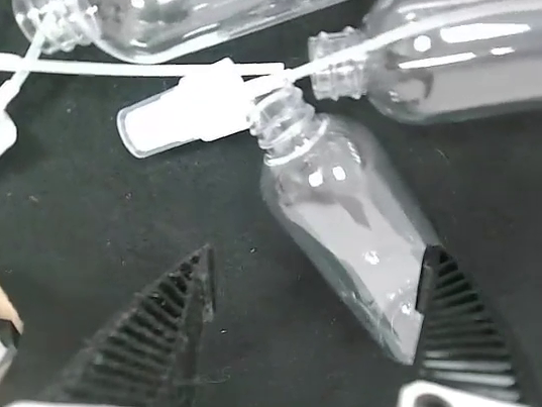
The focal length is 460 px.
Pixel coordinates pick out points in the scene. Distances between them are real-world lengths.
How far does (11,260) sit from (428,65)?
0.170 m

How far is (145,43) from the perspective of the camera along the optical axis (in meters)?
0.130

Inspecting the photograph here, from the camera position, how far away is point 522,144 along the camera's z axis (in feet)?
0.570

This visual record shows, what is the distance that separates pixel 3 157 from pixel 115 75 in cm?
5.2

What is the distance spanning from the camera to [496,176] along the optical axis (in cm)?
17.9

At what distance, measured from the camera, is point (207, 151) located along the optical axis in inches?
6.58

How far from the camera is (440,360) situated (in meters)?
0.088

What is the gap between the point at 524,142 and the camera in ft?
0.569

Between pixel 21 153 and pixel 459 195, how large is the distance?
16.5cm

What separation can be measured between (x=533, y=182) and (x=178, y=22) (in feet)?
0.476

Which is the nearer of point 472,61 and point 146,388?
point 146,388

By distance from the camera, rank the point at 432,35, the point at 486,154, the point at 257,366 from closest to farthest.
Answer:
the point at 432,35 → the point at 486,154 → the point at 257,366

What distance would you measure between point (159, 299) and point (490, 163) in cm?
13.4

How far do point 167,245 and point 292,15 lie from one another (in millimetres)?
98

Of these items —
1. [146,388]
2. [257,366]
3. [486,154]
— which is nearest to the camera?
[146,388]

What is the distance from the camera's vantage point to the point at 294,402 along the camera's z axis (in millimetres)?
226

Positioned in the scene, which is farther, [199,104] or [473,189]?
[473,189]

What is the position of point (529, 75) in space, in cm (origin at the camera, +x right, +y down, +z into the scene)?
(8.0, -4.0, 14.3)

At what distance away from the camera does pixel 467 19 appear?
135mm

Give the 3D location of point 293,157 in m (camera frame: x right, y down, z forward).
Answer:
(0.007, -0.015, 0.145)

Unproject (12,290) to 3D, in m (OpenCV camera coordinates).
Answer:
(-0.106, 0.036, 0.189)

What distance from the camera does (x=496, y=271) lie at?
0.651 feet
